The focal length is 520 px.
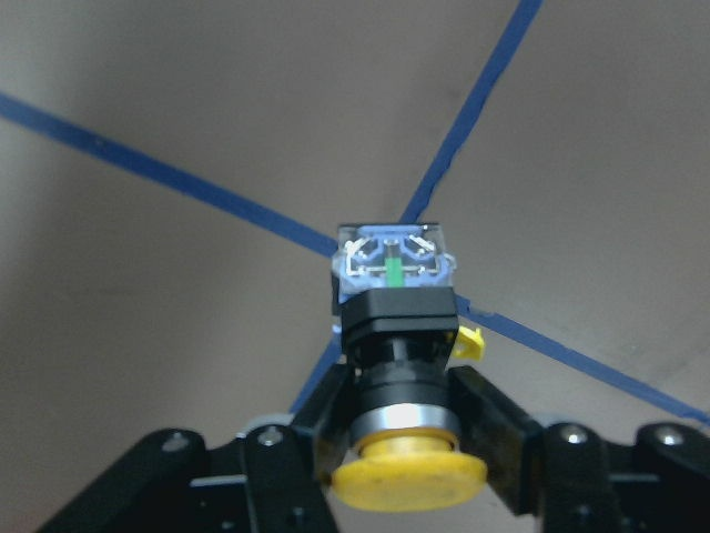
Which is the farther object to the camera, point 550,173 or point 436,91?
point 550,173

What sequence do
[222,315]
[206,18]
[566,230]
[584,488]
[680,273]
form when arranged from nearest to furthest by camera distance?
[584,488] < [206,18] < [222,315] < [566,230] < [680,273]

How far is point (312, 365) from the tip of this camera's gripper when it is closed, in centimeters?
12.3

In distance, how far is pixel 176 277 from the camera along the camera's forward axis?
24.5 centimetres

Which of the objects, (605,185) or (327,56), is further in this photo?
(605,185)

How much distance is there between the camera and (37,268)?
0.231 meters

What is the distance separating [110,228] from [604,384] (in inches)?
11.42

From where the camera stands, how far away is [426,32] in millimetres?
230

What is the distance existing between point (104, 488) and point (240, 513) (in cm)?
2.5

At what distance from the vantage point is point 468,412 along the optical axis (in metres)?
0.130

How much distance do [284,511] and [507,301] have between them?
22.4 centimetres

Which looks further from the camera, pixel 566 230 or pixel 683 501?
pixel 566 230

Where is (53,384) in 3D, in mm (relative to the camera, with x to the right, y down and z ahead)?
(-151, 58, 251)

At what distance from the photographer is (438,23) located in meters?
0.229

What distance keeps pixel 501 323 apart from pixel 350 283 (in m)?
0.161

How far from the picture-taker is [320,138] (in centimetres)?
23.6

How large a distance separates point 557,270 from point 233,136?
0.182 meters

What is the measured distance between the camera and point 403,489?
0.121 meters

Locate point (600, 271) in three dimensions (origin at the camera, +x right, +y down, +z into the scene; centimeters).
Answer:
(13.2, 0.4, 29.0)

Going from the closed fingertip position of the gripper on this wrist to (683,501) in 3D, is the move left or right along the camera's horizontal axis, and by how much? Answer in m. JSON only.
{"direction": "right", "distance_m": 0.044}

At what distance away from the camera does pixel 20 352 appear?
0.243m

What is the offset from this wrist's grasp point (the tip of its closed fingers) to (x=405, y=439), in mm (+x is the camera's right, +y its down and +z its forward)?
(-2, 3, -35)

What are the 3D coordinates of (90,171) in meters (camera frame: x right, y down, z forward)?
(-0.117, -0.040, 0.222)

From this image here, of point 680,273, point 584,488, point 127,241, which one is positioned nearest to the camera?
point 584,488

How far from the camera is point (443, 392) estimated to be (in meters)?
0.132

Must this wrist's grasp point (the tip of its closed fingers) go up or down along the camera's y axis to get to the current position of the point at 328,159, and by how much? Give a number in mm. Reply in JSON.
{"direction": "up", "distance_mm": 87}

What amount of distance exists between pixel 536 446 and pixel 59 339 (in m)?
0.226
